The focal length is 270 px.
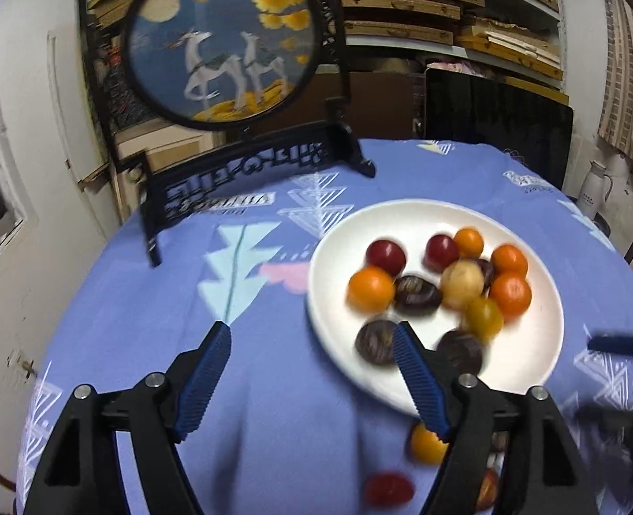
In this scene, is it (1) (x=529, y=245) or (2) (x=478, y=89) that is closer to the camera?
(1) (x=529, y=245)

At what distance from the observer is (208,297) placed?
0.267 m

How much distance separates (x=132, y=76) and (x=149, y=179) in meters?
0.152

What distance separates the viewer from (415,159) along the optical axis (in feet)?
1.664

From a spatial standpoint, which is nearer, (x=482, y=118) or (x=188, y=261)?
(x=188, y=261)

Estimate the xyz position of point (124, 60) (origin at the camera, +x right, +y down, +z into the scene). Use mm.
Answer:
(-242, -252, 208)

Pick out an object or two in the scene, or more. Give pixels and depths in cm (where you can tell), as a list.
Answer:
- yellow-orange fruit [427,444]: 12.5 cm
- black stand [222,42]: 26.8 cm
- white plate [531,364]: 16.0 cm
- red fruit [390,490]

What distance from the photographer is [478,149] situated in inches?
21.91

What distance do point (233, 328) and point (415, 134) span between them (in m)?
1.165

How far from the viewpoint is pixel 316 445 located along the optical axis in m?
0.155

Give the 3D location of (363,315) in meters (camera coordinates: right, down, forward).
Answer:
(0.040, 0.049, 0.224)

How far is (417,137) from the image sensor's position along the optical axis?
1.081m

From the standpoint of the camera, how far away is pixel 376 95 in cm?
97.9

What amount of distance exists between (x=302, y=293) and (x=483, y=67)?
1.438m

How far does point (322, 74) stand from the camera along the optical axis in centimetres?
93.6

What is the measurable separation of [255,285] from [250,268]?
27mm

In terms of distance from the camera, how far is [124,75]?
221 mm

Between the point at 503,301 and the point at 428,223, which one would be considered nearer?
the point at 503,301
